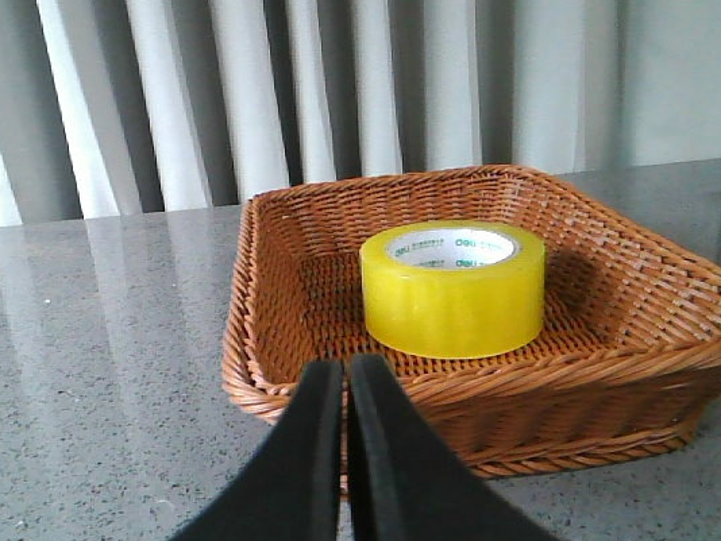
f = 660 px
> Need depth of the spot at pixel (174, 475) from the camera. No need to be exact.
approx. 0.31 metres
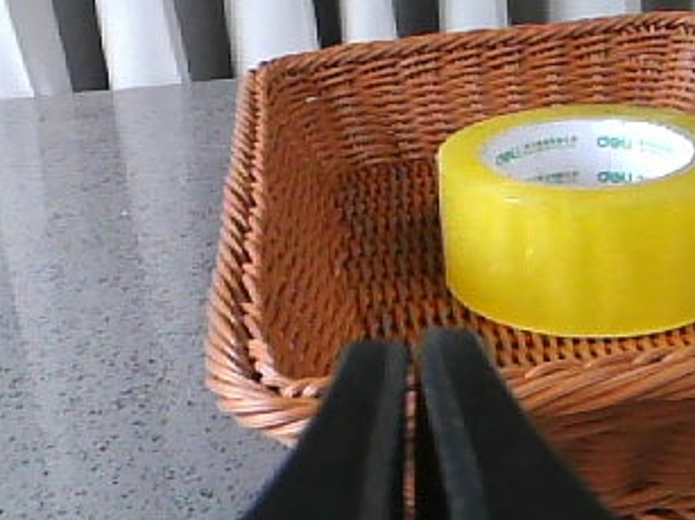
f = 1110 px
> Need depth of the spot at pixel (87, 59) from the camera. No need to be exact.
approx. 0.78 metres
